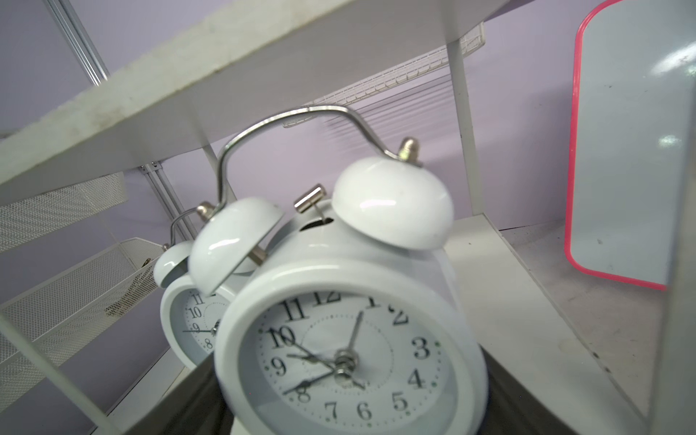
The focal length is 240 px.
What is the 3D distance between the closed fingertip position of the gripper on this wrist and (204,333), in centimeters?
13.0

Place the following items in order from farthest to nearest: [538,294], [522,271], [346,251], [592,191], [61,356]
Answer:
[61,356] → [592,191] → [522,271] → [538,294] → [346,251]

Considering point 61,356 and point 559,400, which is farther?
point 61,356

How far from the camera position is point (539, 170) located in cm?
43.7

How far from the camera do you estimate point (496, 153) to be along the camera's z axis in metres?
0.443

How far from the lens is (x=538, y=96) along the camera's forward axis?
39.8cm

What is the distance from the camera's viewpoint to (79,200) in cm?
40.0

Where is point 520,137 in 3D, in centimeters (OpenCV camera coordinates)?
(30.9, -12.1, 42.5)

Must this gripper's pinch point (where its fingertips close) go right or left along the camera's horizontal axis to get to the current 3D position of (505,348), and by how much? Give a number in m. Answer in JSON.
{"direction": "right", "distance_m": 0.092}

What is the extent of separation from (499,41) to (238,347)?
20.06 inches

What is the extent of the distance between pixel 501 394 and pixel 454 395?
0.037ft

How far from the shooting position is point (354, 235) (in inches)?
2.88

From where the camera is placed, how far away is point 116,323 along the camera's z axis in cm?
53.4

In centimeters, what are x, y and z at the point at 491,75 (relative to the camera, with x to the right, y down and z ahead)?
(24.5, -21.2, 40.4)

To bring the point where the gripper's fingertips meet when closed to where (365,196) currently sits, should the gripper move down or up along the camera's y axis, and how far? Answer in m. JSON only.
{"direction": "up", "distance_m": 0.055}

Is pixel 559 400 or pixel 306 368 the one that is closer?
pixel 306 368

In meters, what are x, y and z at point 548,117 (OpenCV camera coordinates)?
(0.341, -0.148, 0.405)

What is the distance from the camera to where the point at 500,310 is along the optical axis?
16.1 cm

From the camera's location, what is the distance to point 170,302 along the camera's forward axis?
0.158 metres

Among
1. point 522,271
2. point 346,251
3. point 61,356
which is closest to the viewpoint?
point 346,251

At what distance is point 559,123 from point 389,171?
1.631ft

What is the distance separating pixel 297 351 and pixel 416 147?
0.069m

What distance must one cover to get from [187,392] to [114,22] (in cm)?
78.6

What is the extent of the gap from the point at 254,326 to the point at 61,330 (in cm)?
48.5

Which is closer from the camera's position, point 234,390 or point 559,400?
point 234,390

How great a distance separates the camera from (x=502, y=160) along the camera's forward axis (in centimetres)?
44.4

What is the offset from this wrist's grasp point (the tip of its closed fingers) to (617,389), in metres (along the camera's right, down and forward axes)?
(0.121, 0.022, 0.012)
